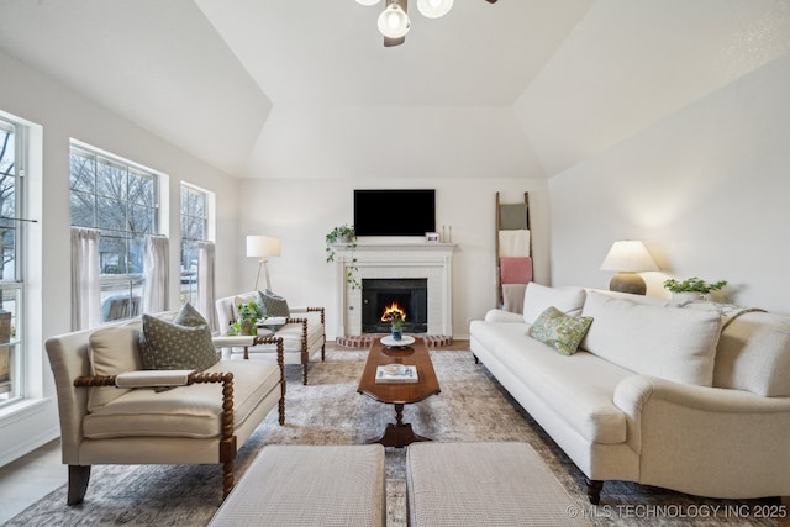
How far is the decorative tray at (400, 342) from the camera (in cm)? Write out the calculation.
Edge pixels: (380, 341), (415, 341)
Actual size ≈ 32.6 cm
Size in pixels = 415 − 380 = 35 px
Focal length ≈ 330 px
Distance = focal length × actual size / size in pixels = 330 × 32.6 / 35 = 307.4 cm
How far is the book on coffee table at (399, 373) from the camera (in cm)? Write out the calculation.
Edge pixels: (375, 373), (417, 373)
Actual size ≈ 29.1 cm
Size in pixels = 417 − 375 = 42 px
Distance = focal length × actual size / size in pixels = 330 × 29.1 / 42 = 228.6 cm
